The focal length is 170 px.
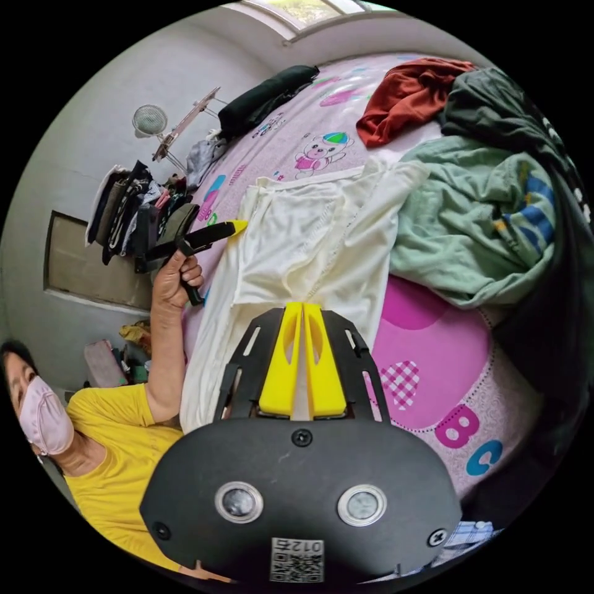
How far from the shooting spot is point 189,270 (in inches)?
12.68

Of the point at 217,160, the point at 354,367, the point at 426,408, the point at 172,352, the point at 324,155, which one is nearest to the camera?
the point at 354,367

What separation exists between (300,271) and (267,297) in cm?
6.4

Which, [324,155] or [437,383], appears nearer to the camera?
[437,383]

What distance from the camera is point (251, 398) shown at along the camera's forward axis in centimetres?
6.1

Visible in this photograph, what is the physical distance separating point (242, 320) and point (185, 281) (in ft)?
0.552

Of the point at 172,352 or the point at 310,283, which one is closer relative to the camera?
the point at 310,283

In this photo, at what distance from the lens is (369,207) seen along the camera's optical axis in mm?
168

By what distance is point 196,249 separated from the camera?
0.293m

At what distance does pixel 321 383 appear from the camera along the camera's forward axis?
0.067 meters

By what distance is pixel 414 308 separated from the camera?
16.3 cm

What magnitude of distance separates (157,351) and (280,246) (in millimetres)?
379

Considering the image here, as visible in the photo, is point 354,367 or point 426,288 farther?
point 426,288

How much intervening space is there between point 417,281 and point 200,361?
0.411 metres

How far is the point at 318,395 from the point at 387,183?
222 millimetres

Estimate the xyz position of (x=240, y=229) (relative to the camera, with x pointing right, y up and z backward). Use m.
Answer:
(-0.118, 0.155, -0.337)

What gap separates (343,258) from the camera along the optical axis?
202 millimetres

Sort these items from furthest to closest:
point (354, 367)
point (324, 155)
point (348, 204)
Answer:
point (324, 155) > point (348, 204) > point (354, 367)

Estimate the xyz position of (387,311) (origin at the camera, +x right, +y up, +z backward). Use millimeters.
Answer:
(101, -9, -179)

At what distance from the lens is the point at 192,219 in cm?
65.0

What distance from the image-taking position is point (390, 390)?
0.158 metres

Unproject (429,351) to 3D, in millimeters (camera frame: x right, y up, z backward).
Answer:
(137, -49, -145)
